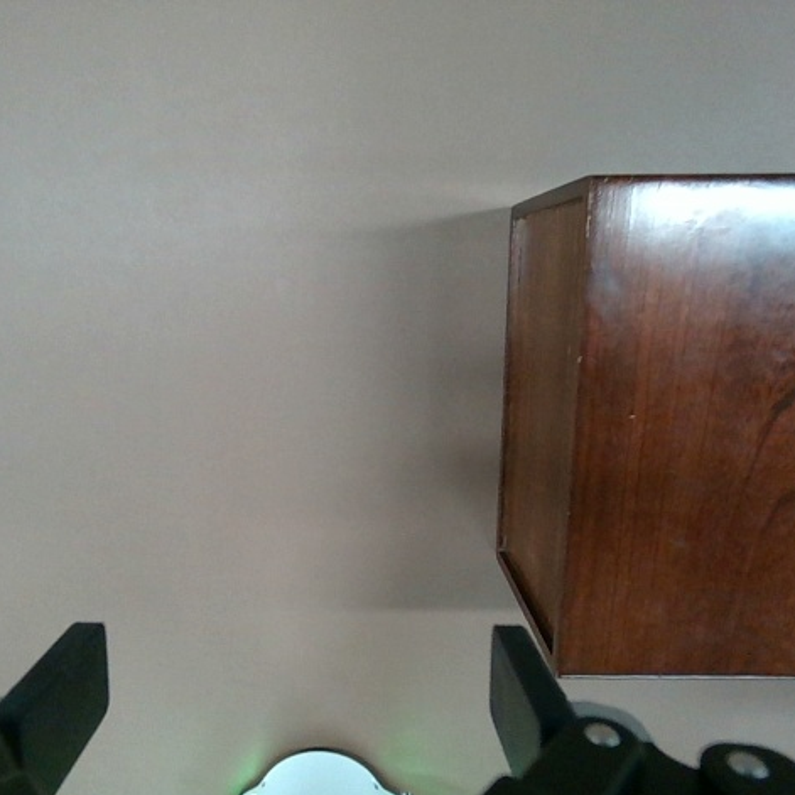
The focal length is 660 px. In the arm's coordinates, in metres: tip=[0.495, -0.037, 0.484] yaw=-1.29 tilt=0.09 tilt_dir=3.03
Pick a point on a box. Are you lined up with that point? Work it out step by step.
Box: pixel (687, 422)
Going straight down, the gripper lands at: (345, 393)
Error right in the picture: about 0.230 m
Error up in the picture: about 0.007 m (as if seen from straight overhead; perspective puts the point's pixel below the landing spot)
Picture right, in the arm's axes = (cos(yaw), sin(yaw)) = (cos(-1.29), sin(-1.29)) = (0.277, -0.961)
Picture up, in the arm's axes = (-sin(yaw), cos(yaw)) = (0.961, 0.277)
Move = error right * picture right + error up * picture up = 0.230 * (0.277, -0.961) + 0.007 * (0.961, 0.277) = (0.070, -0.219) m
Target = tip + move = (0.495, -0.037) + (0.070, -0.219) = (0.565, -0.256) m
Length of the move = sqrt(0.070^2 + (-0.219)^2) = 0.230 m
Lined up (within 0.02 m)? 0.230 >= 0.02, so no
